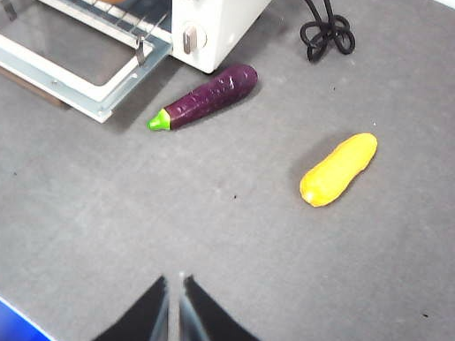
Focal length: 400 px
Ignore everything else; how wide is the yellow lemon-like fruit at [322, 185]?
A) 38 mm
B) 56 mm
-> A)
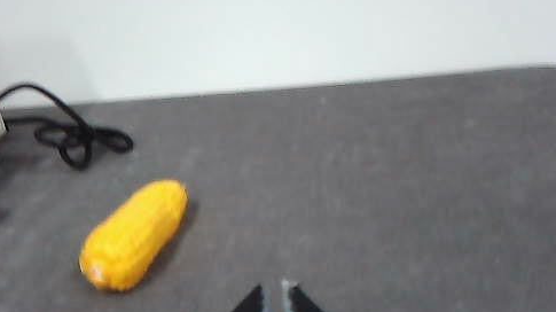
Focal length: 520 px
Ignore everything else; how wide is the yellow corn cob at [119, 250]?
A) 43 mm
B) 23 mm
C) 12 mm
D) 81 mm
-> A)
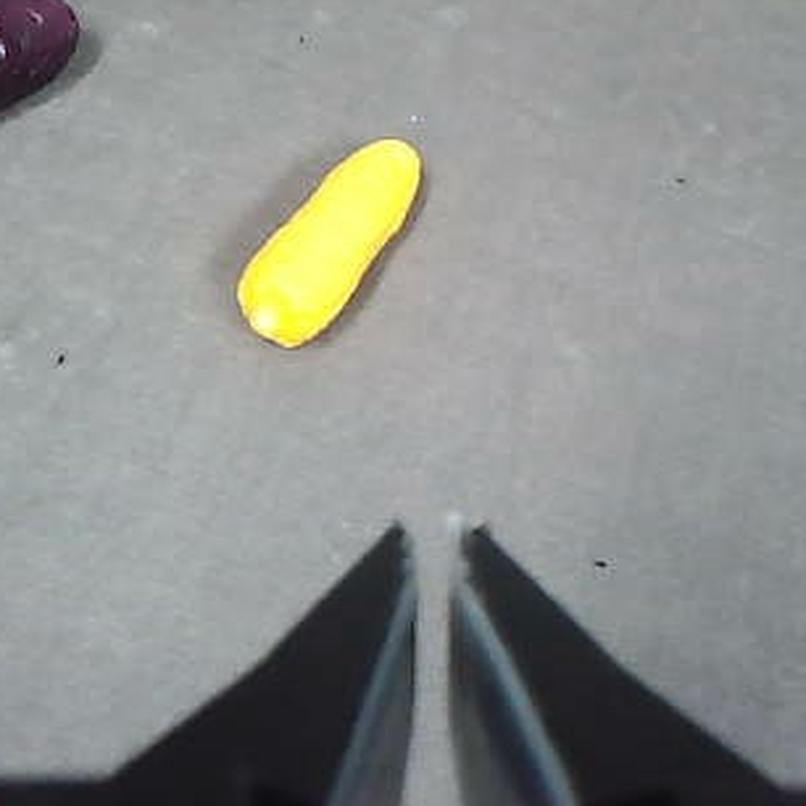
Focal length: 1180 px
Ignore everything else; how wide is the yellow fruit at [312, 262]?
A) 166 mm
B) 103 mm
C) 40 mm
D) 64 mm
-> C)
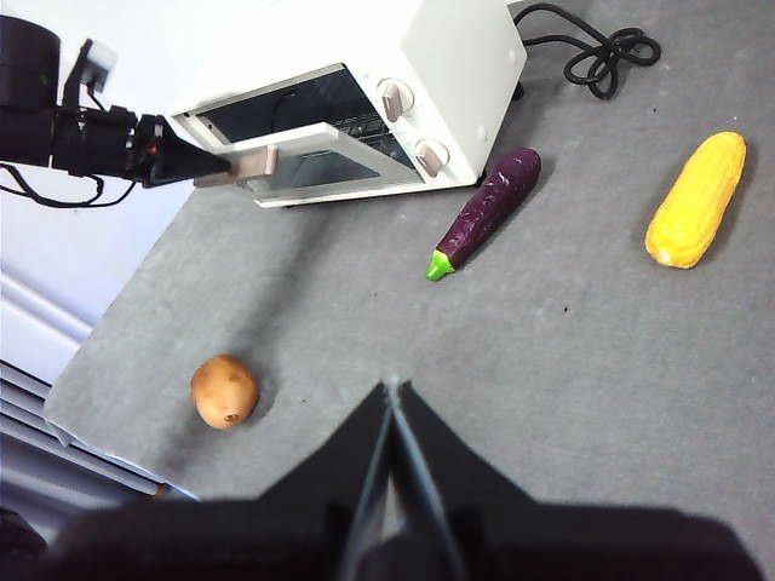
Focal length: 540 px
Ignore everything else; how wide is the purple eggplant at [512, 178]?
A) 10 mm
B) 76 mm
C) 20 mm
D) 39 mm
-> D)
